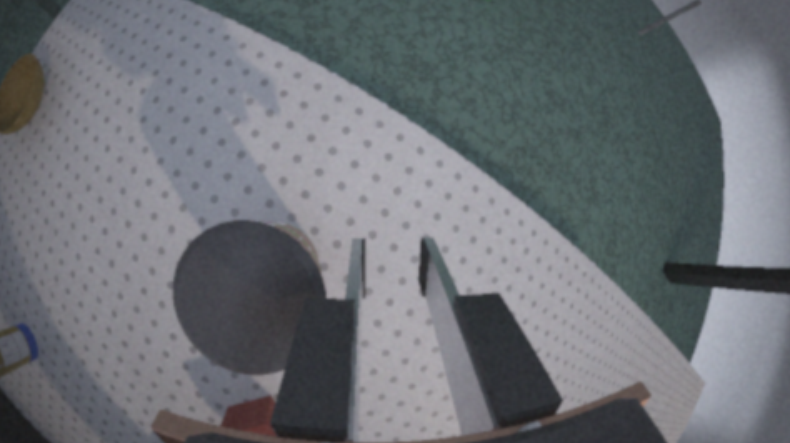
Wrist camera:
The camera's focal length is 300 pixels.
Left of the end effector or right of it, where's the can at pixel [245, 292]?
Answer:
left
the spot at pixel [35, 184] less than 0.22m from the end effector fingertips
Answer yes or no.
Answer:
no
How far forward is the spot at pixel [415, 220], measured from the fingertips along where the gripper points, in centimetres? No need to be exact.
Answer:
about 11cm
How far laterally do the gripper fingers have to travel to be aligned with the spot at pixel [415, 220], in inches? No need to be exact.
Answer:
right 1in
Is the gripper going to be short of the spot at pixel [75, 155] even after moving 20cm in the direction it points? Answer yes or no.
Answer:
no
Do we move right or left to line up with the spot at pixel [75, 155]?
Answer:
left
